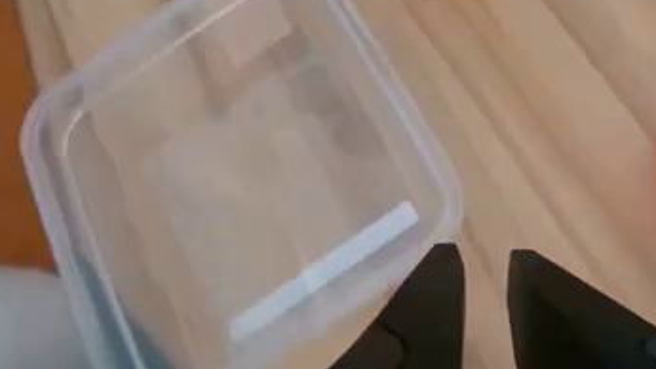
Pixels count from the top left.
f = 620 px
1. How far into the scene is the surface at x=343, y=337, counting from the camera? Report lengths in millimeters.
Approximately 304 mm.
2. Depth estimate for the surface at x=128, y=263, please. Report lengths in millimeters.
I'd estimate 361 mm.
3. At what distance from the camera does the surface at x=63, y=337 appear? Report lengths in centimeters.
It's roughly 33.7 cm from the lens.
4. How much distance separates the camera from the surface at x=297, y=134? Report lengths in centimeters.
It's roughly 33.9 cm from the lens.
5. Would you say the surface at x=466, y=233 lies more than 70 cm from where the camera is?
No.
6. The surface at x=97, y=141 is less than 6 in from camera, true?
No.
